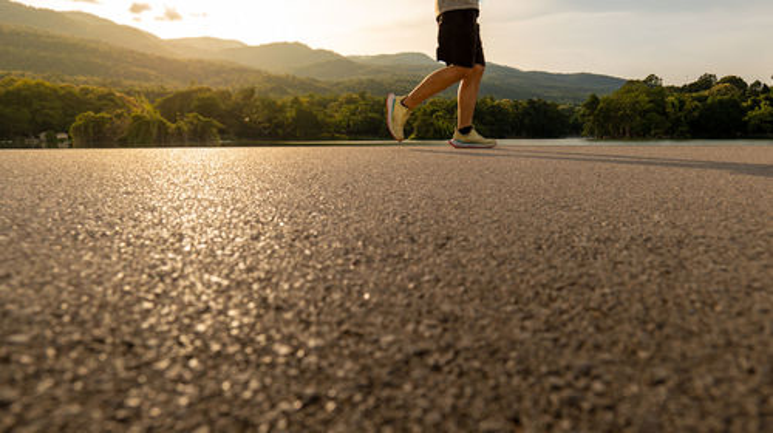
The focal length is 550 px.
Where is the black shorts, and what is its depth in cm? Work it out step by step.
Position in the image: (459, 39)
Opposite edges: (455, 11), (466, 67)
Size in pixels = sqrt((466 - 455)^2 + (67 - 11)^2) = 57 px
True size ≈ 31.0 cm
Depth = focal length * true size / size in pixels = 550 * 31.0 / 57 = 299.1 cm
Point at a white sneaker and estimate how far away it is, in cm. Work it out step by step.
Position in the image: (396, 116)
Opposite edges: (393, 93), (399, 139)
Size in pixels = sqrt((399 - 393)^2 + (139 - 93)^2) = 46 px
True size ≈ 29.8 cm
Depth = focal length * true size / size in pixels = 550 * 29.8 / 46 = 356.3 cm
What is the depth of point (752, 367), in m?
0.964
